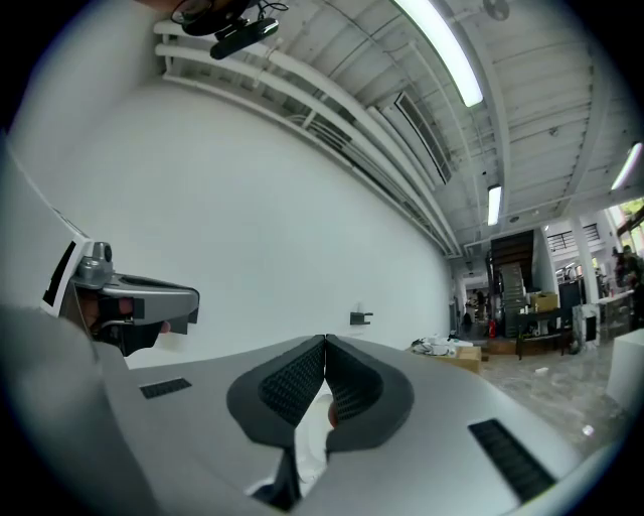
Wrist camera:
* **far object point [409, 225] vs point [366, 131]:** Point [409, 225].
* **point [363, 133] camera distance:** 1100 millimetres.
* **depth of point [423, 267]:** 2267 millimetres.
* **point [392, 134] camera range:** 1075 millimetres.
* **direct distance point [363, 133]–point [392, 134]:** 270 millimetres.
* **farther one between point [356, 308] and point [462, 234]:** Point [462, 234].
